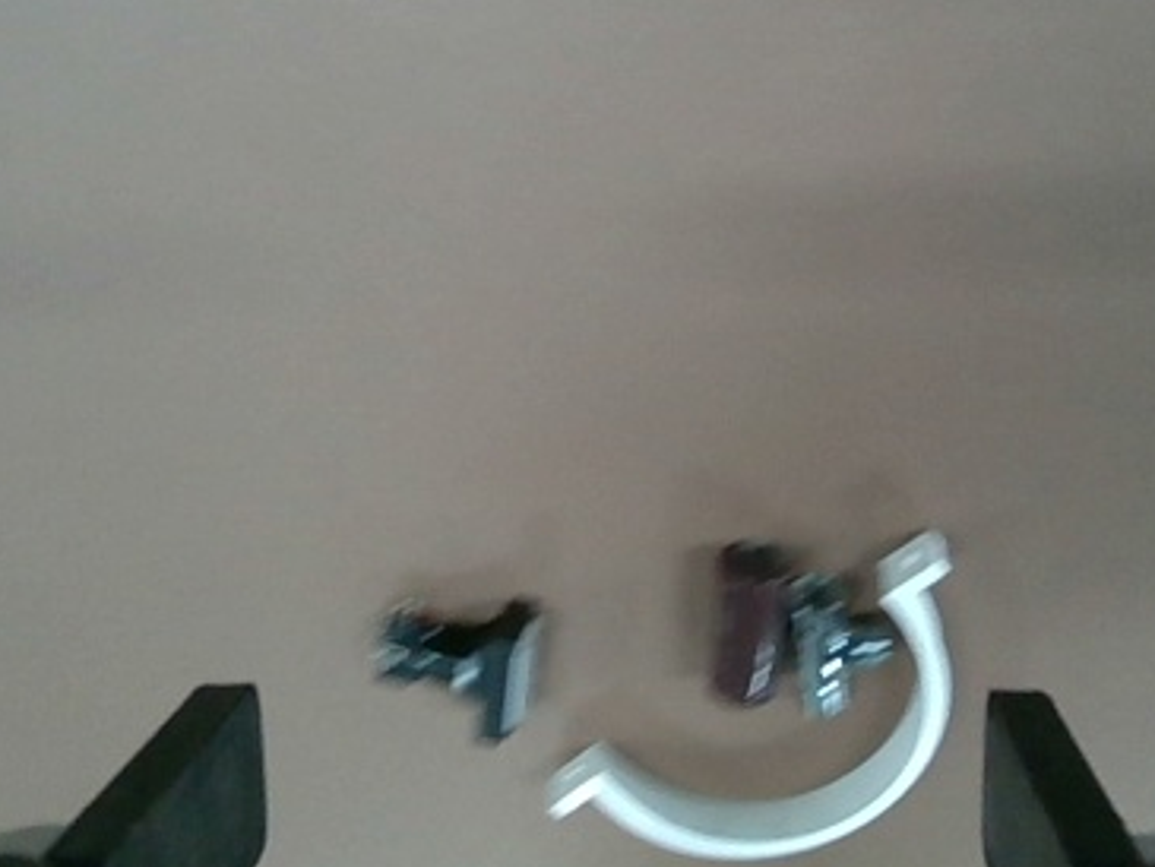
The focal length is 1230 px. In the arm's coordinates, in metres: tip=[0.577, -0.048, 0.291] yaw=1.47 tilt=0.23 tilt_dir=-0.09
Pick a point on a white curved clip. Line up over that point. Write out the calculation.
White curved clip: pixel (685, 821)
Going straight down, the gripper lands at: (667, 214)
Offset right in the image ≈ 0.000 m
Offset up in the image ≈ -0.267 m
Image right, in the arm's axes = (cos(yaw), sin(yaw)) = (cos(1.47), sin(1.47)) = (0.101, 0.995)
Image up, in the arm's axes = (-sin(yaw), cos(yaw)) = (-0.995, 0.101)
Move = offset right × image right + offset up × image up = 0.000 × (0.101, 0.995) + (-0.267) × (-0.995, 0.101) = (0.266, -0.027) m
Goal = tip + move = (0.577, -0.048) + (0.266, -0.027) = (0.843, -0.075) m
Length of the move = √(0.266² + (-0.027)²) = 0.267 m
Lined up already (within 0.02 m)? 0.267 ≥ 0.02, so no
